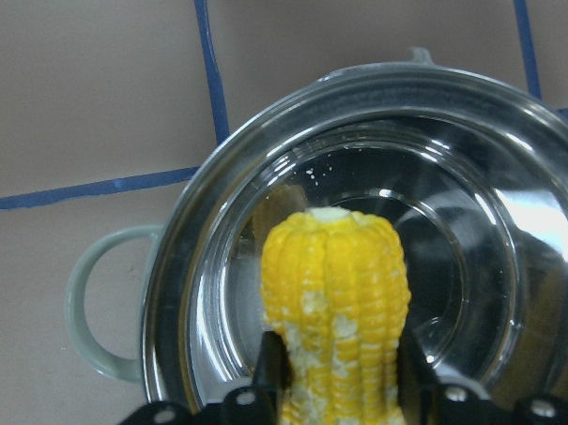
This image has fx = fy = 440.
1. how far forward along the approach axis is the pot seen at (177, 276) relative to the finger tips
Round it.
3 cm
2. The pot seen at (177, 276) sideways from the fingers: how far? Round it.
left 7 cm
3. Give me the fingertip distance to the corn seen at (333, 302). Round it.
3 cm
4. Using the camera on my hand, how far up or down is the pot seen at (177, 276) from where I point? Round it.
up 2 cm
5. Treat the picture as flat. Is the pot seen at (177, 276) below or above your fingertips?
above
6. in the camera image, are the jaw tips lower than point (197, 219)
yes
